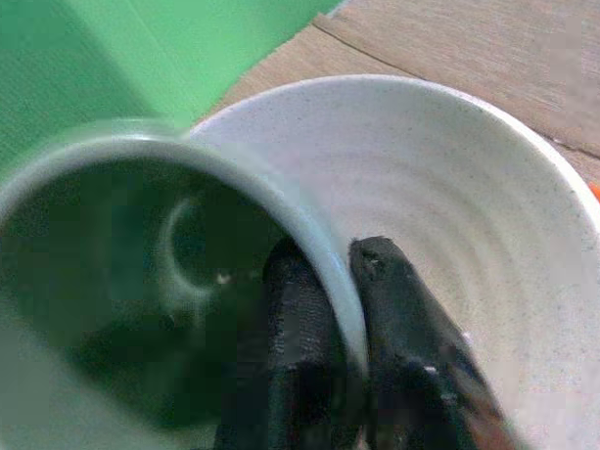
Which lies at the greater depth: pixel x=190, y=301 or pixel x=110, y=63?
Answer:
Probably pixel x=110, y=63.
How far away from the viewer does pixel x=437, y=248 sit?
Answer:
Close to 13.7 cm.
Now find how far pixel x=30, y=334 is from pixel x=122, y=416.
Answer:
My estimate is 3.0 cm.
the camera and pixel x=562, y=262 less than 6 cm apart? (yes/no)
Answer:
No.
